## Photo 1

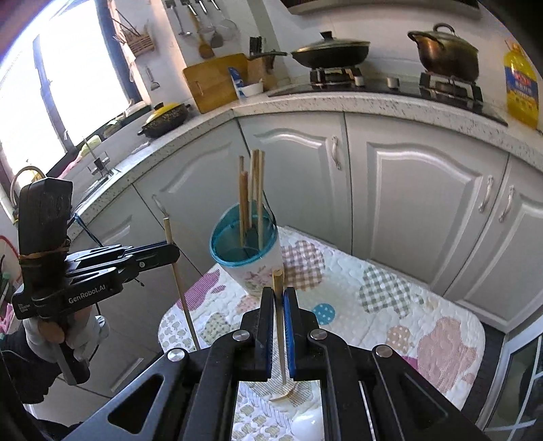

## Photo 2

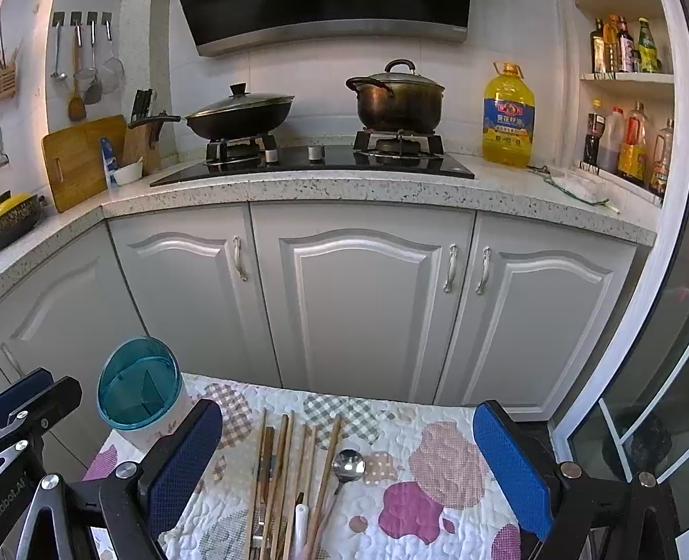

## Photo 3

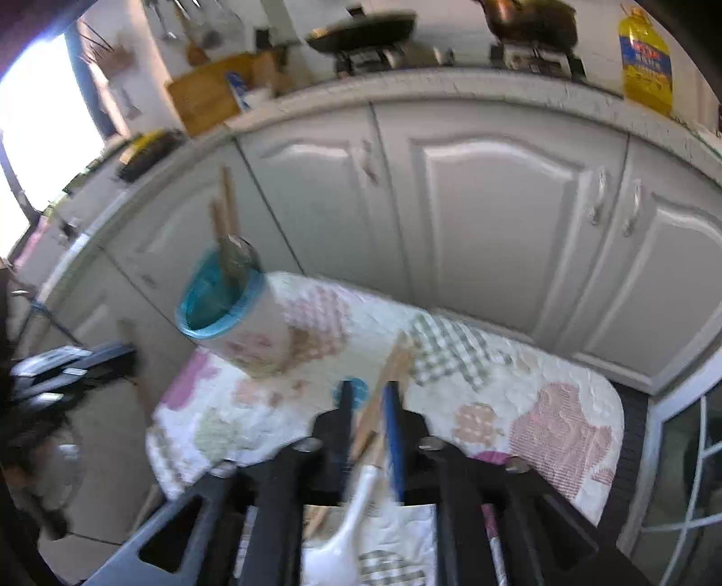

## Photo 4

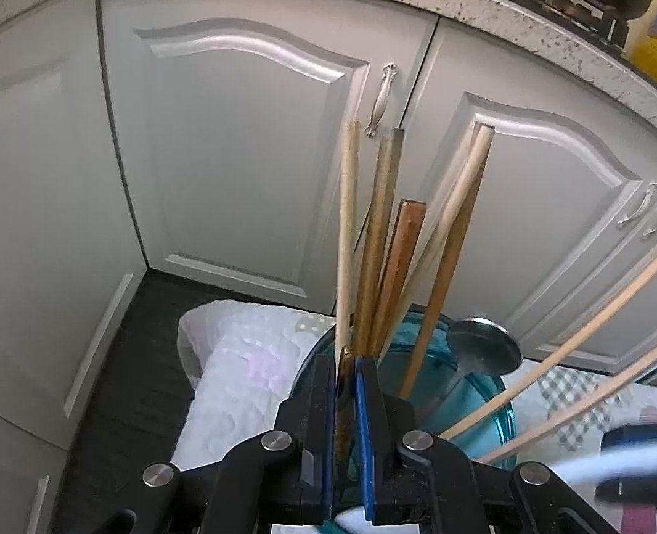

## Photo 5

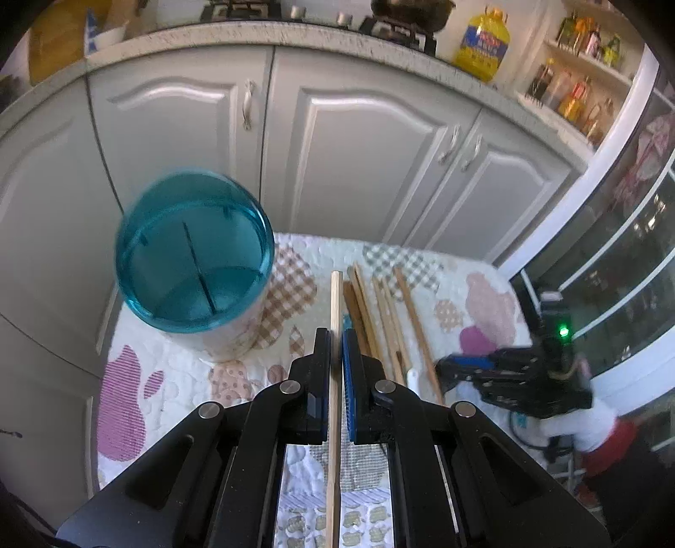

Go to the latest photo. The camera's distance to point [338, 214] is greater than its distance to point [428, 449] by 65 centimetres.
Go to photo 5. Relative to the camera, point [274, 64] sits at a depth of 35 centimetres.
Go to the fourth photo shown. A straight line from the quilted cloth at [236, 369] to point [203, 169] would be 41 centimetres long.
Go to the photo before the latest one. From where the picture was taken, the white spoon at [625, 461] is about 7 centimetres away.
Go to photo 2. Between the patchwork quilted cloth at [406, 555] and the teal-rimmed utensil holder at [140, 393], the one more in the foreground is the patchwork quilted cloth.
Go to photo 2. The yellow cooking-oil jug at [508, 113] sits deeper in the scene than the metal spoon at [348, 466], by 43 centimetres.
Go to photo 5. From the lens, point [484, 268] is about 40 centimetres away.
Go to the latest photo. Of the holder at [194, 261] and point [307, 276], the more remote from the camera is point [307, 276].
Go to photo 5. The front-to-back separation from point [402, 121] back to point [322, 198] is 18 centimetres.
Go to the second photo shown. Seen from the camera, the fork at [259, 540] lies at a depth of 25 centimetres.
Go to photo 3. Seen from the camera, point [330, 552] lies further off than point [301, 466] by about 12 centimetres.
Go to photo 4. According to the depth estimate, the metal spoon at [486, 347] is 17 centimetres from the camera.
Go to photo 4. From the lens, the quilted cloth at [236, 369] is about 29 centimetres away.
